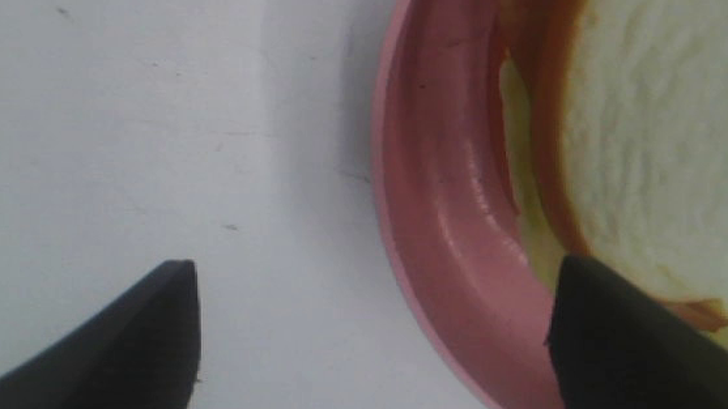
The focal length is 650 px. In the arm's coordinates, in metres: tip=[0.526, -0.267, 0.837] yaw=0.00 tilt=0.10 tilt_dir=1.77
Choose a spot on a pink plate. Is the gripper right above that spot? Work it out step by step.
Pink plate: at (448, 217)
Going straight down, the gripper lands at: (375, 196)
Offset right in the picture ≈ 0.022 m
Offset up in the picture ≈ -0.013 m
Picture right, in the arm's axes = (cos(yaw), sin(yaw)) = (cos(0.00), sin(0.00)) = (1.000, 0.000)
Picture up, in the arm's axes = (-sin(yaw), cos(yaw)) = (0.000, 1.000)
Move = offset right × picture right + offset up × picture up = 0.022 × (1.000, 0.000) + (-0.013) × (0.000, 1.000) = (0.022, -0.013) m
Target = tip + move = (0.526, -0.267) + (0.022, -0.013) = (0.548, -0.280) m
Distance to move = √(0.022² + (-0.013)²) = 0.026 m
Lined up (within 0.02 m)? 0.026 ≥ 0.02, so no
